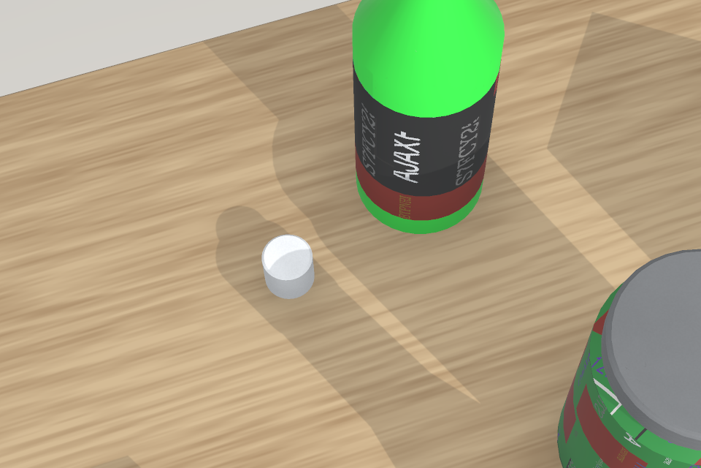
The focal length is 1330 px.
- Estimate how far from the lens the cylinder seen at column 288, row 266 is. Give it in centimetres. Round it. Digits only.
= 65
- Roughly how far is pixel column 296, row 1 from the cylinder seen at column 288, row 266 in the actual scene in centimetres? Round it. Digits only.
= 132
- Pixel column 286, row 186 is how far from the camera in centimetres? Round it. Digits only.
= 70
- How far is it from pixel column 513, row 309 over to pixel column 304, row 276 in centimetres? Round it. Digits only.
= 11
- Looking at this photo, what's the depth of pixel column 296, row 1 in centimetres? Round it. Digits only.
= 192
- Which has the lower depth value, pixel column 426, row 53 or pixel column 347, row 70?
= pixel column 426, row 53
